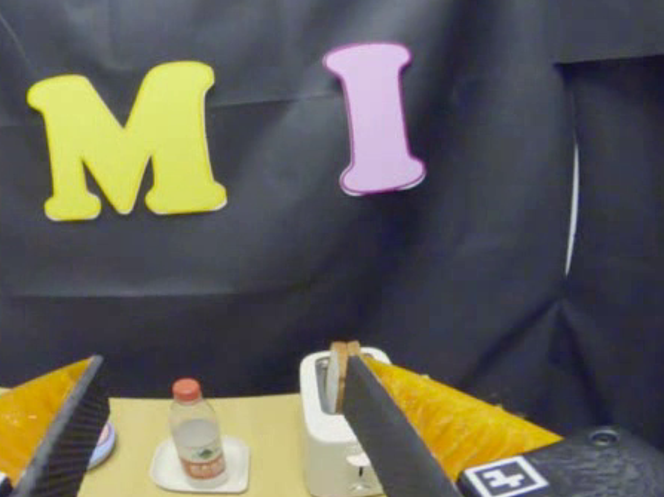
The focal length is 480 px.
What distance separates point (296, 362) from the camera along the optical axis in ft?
3.029

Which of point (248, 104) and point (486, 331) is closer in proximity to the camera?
point (248, 104)

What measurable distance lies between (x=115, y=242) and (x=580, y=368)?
3.149 ft

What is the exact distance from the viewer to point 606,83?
717 millimetres

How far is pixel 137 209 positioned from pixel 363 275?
43.2cm

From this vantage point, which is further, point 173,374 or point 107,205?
point 173,374

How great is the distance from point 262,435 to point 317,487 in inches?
7.58

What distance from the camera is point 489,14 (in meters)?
0.783

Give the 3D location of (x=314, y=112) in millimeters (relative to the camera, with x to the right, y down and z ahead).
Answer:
(-27, -269, 798)

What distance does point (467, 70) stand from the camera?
0.816 meters

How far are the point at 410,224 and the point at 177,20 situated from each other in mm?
601

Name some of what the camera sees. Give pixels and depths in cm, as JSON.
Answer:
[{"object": "white square dish", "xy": [232, 476], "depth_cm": 59.8}, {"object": "white toaster", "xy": [339, 447], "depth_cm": 49.6}]

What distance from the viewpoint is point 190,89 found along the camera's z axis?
745 mm

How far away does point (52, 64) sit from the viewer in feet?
2.196

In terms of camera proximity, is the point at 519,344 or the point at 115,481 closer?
the point at 115,481

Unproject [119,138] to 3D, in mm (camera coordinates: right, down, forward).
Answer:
(-360, -209, 739)

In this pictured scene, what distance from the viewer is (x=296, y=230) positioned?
0.843m

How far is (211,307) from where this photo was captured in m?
0.852
